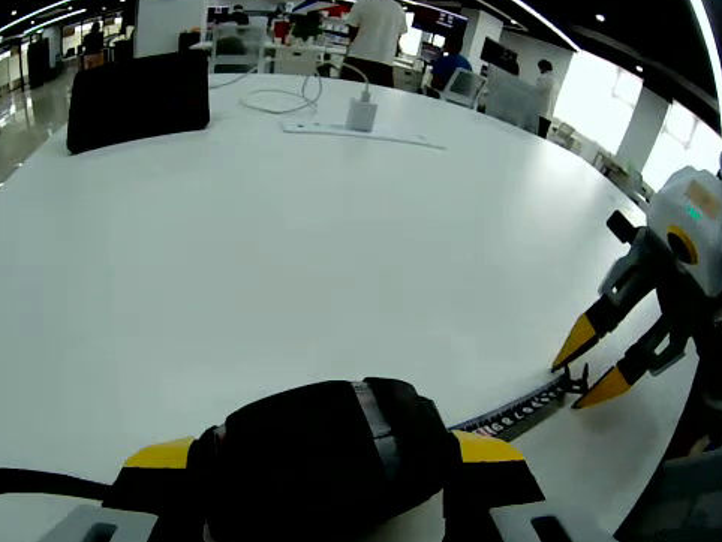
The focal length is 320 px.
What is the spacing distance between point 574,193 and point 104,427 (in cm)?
89.0

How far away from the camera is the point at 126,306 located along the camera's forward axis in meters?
0.165

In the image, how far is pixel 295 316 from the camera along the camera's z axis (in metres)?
0.196

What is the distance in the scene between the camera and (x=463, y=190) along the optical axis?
1.359 feet

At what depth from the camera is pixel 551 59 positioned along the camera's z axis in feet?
13.179

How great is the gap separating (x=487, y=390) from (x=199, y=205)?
0.901 feet

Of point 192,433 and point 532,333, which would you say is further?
point 532,333

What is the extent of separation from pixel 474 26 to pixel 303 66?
10.481 ft

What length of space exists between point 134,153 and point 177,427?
0.356 meters

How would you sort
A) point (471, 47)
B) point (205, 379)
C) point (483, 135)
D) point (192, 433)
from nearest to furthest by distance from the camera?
point (192, 433)
point (205, 379)
point (483, 135)
point (471, 47)

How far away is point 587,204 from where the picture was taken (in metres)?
0.624

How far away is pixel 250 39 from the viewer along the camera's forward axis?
7.007ft

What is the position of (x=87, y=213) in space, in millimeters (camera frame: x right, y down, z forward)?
(-256, -58, 216)

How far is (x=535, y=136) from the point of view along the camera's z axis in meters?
1.183

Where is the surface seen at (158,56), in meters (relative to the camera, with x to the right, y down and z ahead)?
(-0.295, -0.331, 0.325)

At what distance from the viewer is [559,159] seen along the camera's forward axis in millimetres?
957

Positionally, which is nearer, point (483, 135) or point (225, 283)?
point (225, 283)
